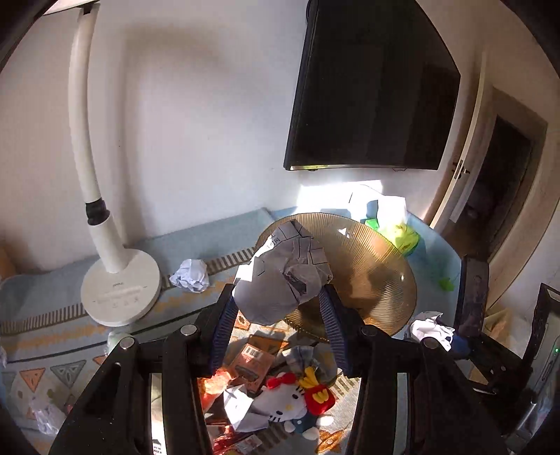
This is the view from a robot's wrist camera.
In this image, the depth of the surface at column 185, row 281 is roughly twenty-eight centimetres.
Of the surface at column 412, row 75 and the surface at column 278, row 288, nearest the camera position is the surface at column 278, row 288.
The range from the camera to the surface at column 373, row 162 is forty-two centimetres.
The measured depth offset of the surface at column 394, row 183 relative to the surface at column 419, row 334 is sixty-three centimetres.
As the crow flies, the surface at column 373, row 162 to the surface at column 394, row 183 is forty-four centimetres.
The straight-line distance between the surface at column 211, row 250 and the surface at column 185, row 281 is ten centimetres.
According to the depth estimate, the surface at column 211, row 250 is thirty-eight centimetres from the camera.
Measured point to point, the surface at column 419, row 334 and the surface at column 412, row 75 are fifty-three centimetres apart.
